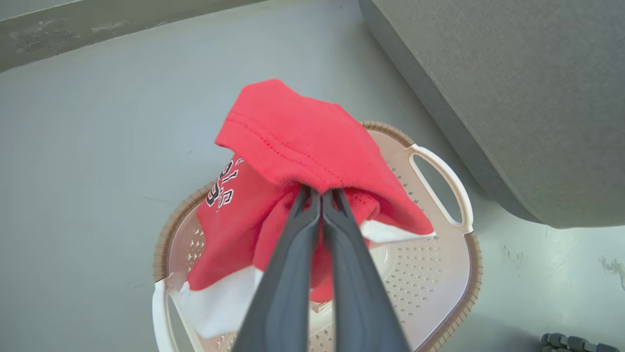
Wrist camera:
(1) Depth reading at the basket at 429,259? Answer in a sentence.
Solution: From where the picture was taken, the basket at 429,259 is about 28.1 centimetres away.
(2) Depth reading at point 133,289? Answer in a sentence.
Solution: From where the picture was taken, point 133,289 is about 28.8 centimetres away.
(3) Depth reading at point 61,331? Answer in a sentence.
Solution: From where the picture was taken, point 61,331 is about 25.5 centimetres away.
